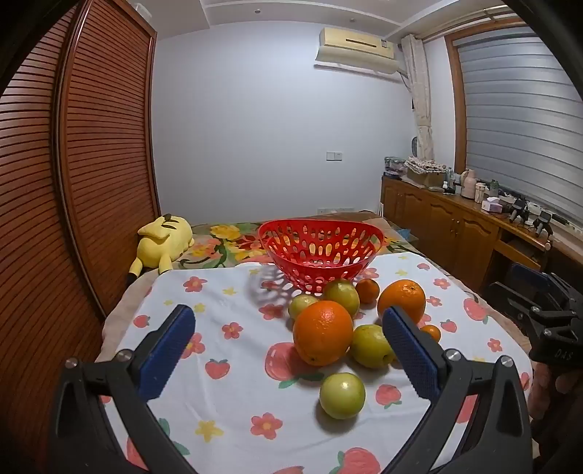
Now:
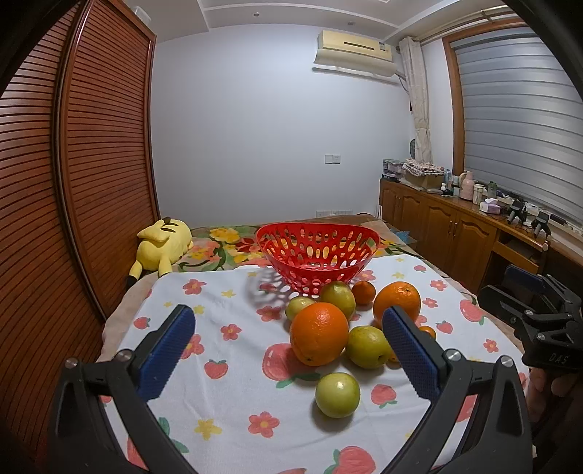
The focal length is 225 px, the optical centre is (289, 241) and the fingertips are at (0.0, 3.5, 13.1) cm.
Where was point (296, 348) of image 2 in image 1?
[300, 348]
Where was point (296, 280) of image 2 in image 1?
[299, 278]
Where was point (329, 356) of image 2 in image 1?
[334, 356]
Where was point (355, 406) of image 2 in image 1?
[360, 407]
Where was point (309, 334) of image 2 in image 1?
[314, 333]
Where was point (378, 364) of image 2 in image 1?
[383, 364]
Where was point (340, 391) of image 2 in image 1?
[345, 392]
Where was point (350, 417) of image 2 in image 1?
[355, 418]
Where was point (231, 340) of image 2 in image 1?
[233, 339]
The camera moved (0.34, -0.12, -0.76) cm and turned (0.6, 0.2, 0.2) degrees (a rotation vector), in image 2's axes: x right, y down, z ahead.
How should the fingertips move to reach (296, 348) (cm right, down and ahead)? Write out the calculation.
Match in image 1: (300, 348)
Lens distortion: small
Corrected for the turn = (300, 348) rotated by (-0.6, -0.2, -0.2) degrees = (300, 351)
Parallax in x = 300 - 296 = 4 px, too small to triangulate
Depth by eye ~ 25.3 cm
Right of the camera ~ 0.9 cm
Down from the camera ~ 13.1 cm
Offset = (right, down, depth) - fingertips = (0.9, 13.1, 25.3) - (0.0, 3.5, 13.1) = (0.9, 9.6, 12.2) cm
Between the fingers? no
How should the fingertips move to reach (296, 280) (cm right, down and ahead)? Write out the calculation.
Match in image 1: (299, 278)
Lens distortion: small
Corrected for the turn = (299, 278) rotated by (-0.6, -0.2, -0.2) degrees = (298, 280)
Parallax in x = 298 - 296 = 2 px, too small to triangulate
Depth by eye ~ 38.3 cm
Right of the camera = (x - centre x) * depth / focal length = (296 - 289) * 38.3 / 225 = 1.2 cm
Down from the camera = (y - centre y) * depth / focal length = (280 - 241) * 38.3 / 225 = 6.6 cm
Offset = (right, down, depth) - fingertips = (1.2, 6.6, 38.3) - (0.0, 3.5, 13.1) = (1.2, 3.1, 25.2) cm
Between the fingers? no
